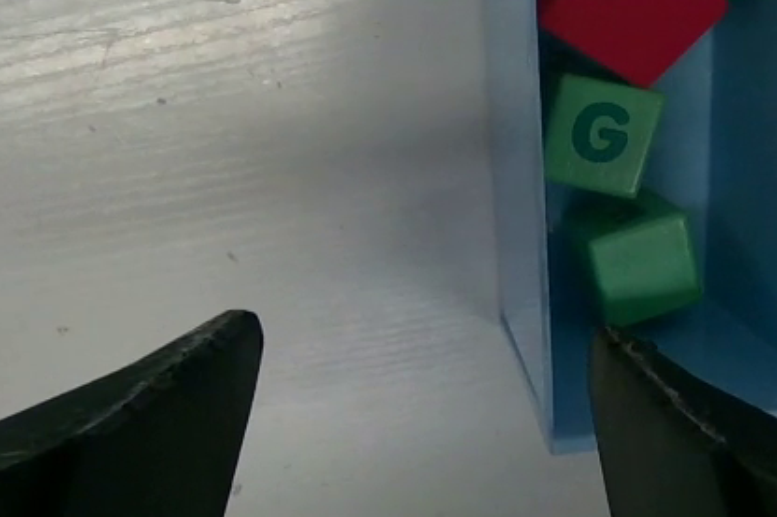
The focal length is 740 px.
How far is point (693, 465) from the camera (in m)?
0.086
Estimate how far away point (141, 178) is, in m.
0.221
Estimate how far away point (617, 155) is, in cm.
19.9
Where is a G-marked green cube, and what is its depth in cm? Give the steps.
Position in the image: (604, 124)
Edges: (588, 190), (612, 82)
Size in pixels = sqrt((612 - 588)^2 + (190 - 82)^2) = 111 px
Actual size: about 2.9 cm
Depth = focal length * actual size / size in pixels = 740 * 2.9 / 111 = 19.3 cm
